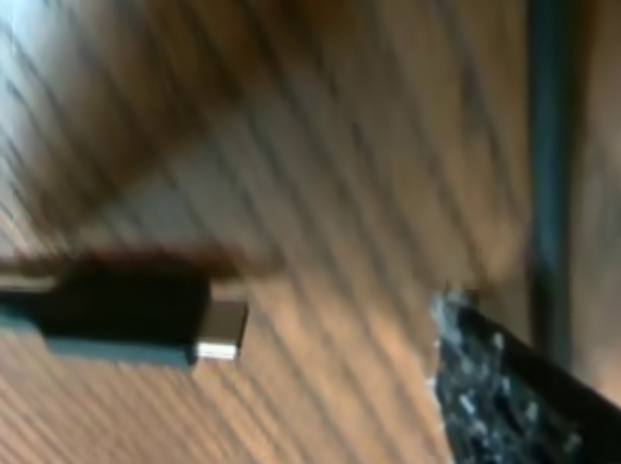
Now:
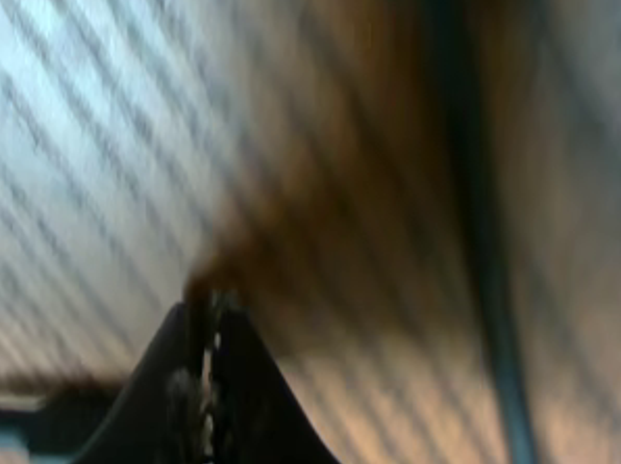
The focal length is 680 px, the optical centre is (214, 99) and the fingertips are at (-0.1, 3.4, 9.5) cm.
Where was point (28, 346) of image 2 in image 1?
[31, 227]
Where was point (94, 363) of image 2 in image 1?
[100, 241]
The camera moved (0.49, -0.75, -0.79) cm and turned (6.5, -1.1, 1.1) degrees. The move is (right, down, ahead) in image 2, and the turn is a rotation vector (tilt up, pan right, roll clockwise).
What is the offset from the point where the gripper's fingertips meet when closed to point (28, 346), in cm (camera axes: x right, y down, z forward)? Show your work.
Match in image 1: (31, 227)
Lens distortion: small
With the camera's turn undone = (31, 227) rotated by (-6.5, 1.1, -1.1) degrees = (43, 312)
Shift in y = 312 - 346 = -34 px
Pixels from centre = 312 - 99 = 213 px
Depth = (focal length × move down - pixels from centre × move ahead) / shift = (680 × (-0.75) - 213 × (-0.79)) / (-34) = (-510 - (-168.27)) / (-34) = -341.73 / (-34) = 10.1 cm
Right of the camera = (x - centre x) × depth / focal length = (28 - 214) × 10.1 / 680 = -2.8 cm
Down from the camera = (y - centre y) × depth / focal length = (346 - 99) × 10.1 / 680 = 3.7 cm
Offset = (right, down, depth) - fingertips = (-2.8, 3.7, 10.1) - (-0.1, 3.4, 9.5) = (-2.7, 0.3, 0.6) cm
Would the fingertips close on that exact spot? maybe
